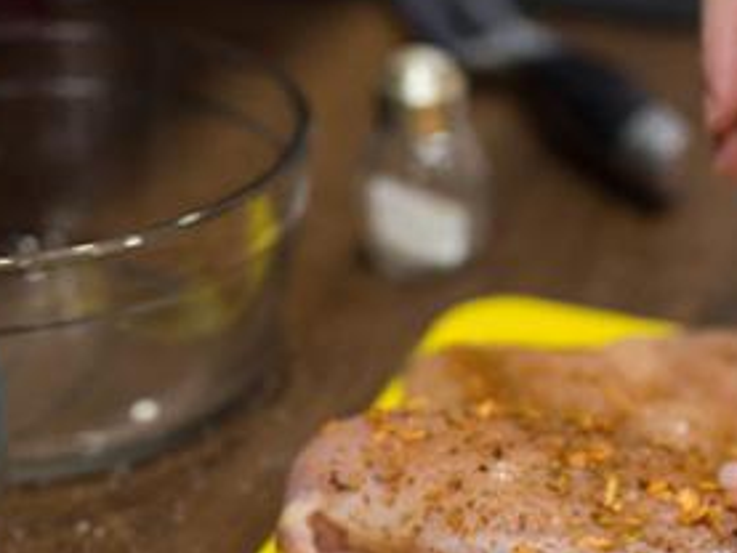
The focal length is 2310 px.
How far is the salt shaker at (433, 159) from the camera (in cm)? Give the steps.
Edge pixels: (420, 43), (418, 276)
True span ~ 7.7 cm
Span in the image = sqrt((420 - 418)**2 + (276 - 43)**2) = 233 px
Depth = focal length * true span / span in the image = 2310 * 7.7 / 233 = 76.3 cm
